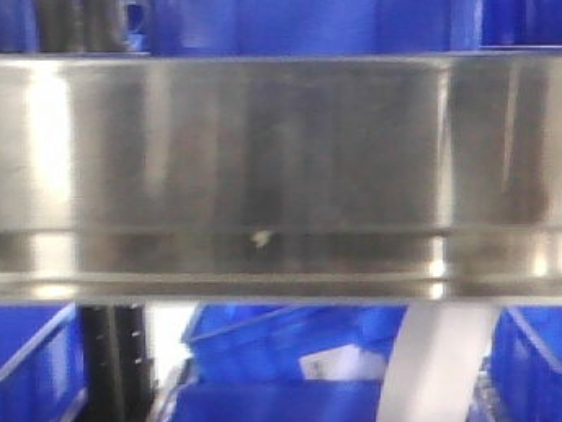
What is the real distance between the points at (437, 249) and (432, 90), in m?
0.077
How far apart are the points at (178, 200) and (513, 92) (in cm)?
14.0
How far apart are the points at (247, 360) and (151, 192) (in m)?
0.669
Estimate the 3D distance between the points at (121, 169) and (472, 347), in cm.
63.2
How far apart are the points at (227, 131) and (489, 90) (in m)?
0.104
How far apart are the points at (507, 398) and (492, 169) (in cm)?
105.5
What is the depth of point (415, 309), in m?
0.937
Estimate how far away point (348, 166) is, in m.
0.324
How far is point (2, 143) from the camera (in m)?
0.326
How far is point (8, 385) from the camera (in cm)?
99.4
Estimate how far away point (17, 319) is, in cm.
143.6
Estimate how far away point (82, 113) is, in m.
0.322
